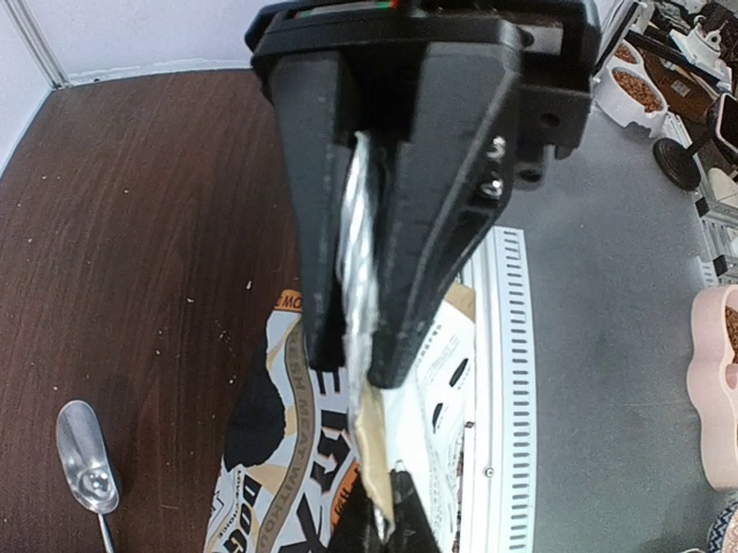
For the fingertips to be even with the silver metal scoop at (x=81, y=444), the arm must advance 12.5 centimetres.
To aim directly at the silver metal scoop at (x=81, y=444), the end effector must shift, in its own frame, down.
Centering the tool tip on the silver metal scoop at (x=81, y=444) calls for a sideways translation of 28.9 centimetres to the left.
